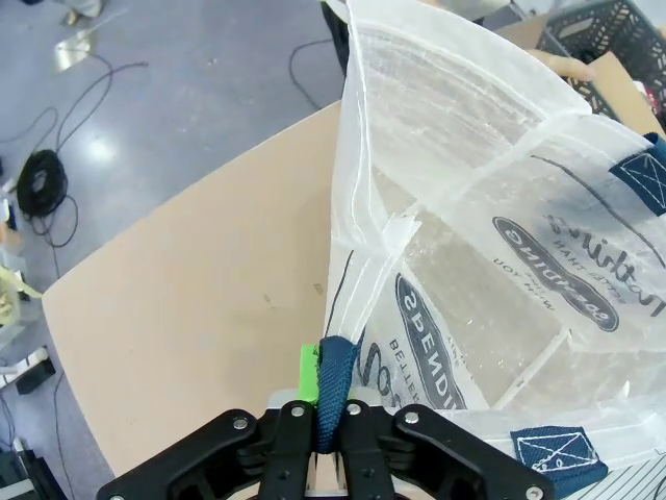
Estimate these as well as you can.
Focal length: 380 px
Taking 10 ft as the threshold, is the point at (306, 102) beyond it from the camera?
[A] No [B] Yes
A

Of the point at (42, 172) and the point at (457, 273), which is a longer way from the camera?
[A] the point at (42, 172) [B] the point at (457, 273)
A

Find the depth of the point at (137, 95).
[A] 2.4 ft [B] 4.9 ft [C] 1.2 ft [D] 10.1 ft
B

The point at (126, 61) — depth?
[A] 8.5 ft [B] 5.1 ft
B

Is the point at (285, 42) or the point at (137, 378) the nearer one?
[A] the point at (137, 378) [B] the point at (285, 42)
A

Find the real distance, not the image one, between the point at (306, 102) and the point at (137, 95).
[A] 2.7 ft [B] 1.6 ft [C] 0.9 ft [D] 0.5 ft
A

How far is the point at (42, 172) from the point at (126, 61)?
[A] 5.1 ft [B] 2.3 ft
B

